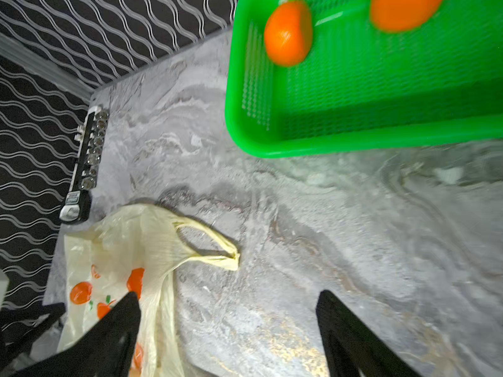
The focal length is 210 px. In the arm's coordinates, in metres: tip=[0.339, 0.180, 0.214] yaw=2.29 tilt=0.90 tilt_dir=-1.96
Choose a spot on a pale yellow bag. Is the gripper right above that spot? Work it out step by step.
Pale yellow bag: at (136, 235)
Where the gripper would land: (310, 275)
Offset right in the picture ≈ -0.300 m
Offset up in the picture ≈ 0.055 m
Picture right, in the arm's axes = (cos(yaw), sin(yaw)) = (cos(2.29), sin(2.29)) = (-0.659, 0.752)
Picture up, in the arm's axes = (-sin(yaw), cos(yaw)) = (-0.752, -0.659)
Move = offset right · picture right + offset up · picture up = -0.300 · (-0.659, 0.752) + 0.055 · (-0.752, -0.659) = (0.156, -0.262) m
Goal = tip + move = (0.339, 0.180) + (0.156, -0.262) = (0.495, -0.082) m
Distance to move = √(0.156² + (-0.262)²) = 0.305 m
Lined up (within 0.02 m)? 0.305 ≥ 0.02, so no
